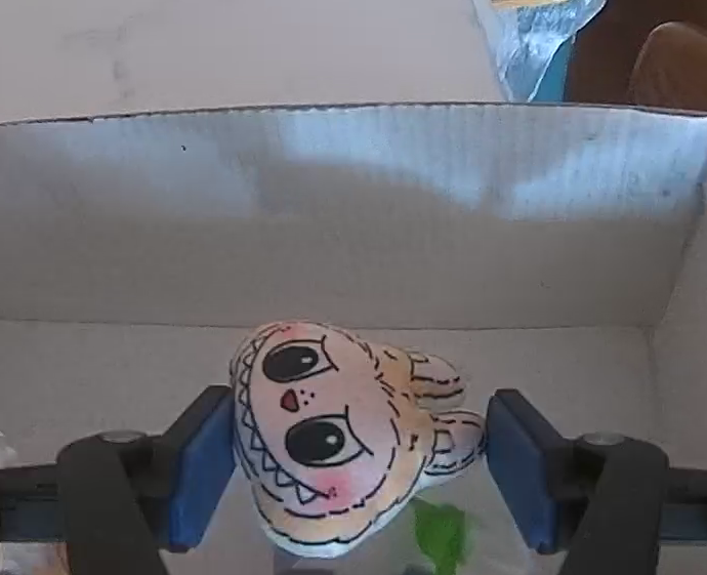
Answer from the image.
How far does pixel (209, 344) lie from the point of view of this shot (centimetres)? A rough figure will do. 28 centimetres
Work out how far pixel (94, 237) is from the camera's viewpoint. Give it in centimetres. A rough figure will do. 24 centimetres
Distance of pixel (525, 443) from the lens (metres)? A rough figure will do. 0.11 metres
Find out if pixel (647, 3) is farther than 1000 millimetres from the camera yes
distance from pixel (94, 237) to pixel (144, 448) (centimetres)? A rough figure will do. 15 centimetres
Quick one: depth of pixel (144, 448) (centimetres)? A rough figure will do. 11 centimetres
